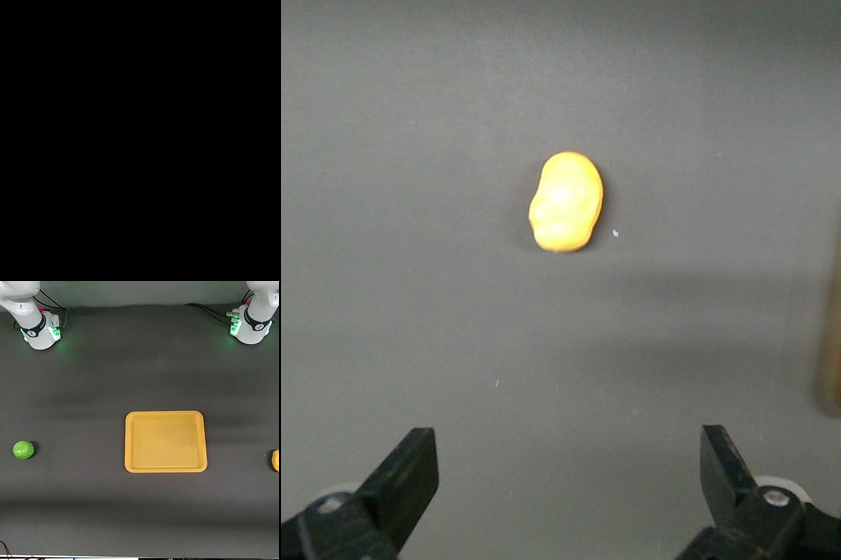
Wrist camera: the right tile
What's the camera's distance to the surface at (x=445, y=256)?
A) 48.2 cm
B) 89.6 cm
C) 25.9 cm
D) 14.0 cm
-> A
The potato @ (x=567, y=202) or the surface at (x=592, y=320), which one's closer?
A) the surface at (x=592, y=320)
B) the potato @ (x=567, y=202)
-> B
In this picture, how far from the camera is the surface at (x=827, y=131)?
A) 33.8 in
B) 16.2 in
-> B
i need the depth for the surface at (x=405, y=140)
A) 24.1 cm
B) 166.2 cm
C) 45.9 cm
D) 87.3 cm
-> C
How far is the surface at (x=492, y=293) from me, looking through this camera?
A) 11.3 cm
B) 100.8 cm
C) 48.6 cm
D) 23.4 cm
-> C
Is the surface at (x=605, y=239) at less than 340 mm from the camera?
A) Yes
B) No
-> B
